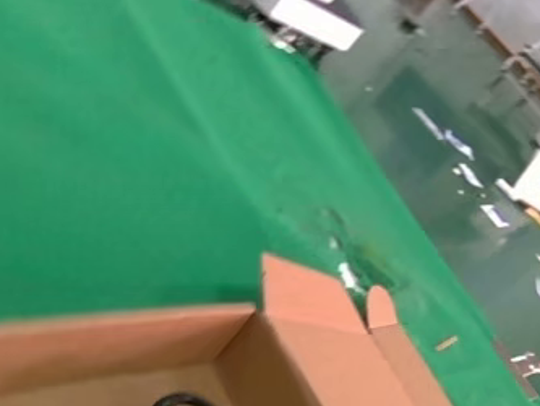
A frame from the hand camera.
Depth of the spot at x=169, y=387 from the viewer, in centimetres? 35.3 centimetres
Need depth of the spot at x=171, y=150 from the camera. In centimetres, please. 52.7 centimetres
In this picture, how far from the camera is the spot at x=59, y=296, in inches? 14.2 inches
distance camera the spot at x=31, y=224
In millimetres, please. 385 millimetres
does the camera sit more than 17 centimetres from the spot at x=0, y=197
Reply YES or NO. YES
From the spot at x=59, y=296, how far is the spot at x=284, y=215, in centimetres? 24.5 centimetres
